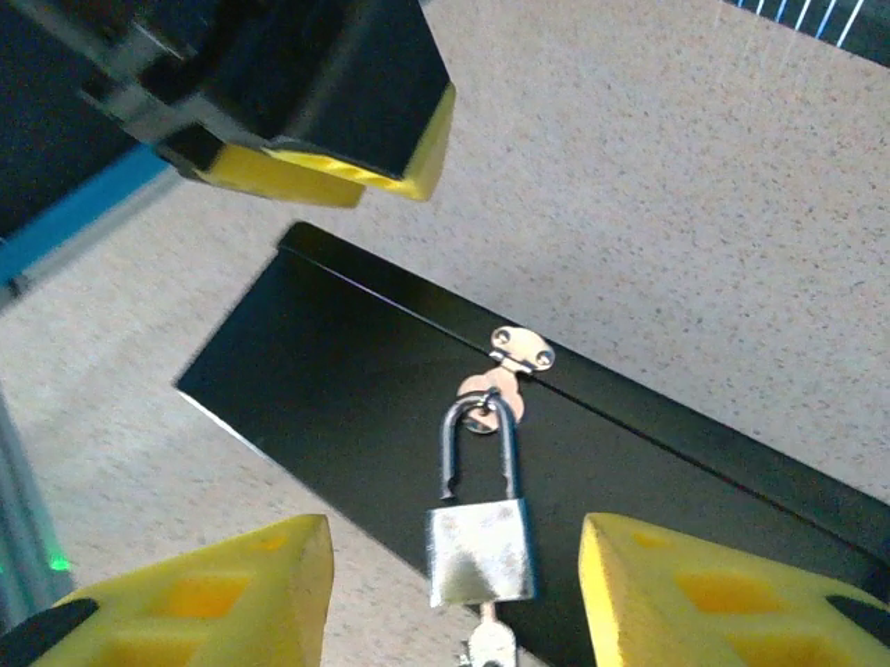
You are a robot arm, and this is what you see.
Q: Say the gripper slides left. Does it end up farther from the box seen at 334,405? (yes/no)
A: no
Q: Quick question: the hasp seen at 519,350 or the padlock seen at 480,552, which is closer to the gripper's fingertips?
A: padlock
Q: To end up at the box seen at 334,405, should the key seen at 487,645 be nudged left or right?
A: left
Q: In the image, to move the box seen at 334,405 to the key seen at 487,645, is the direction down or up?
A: down
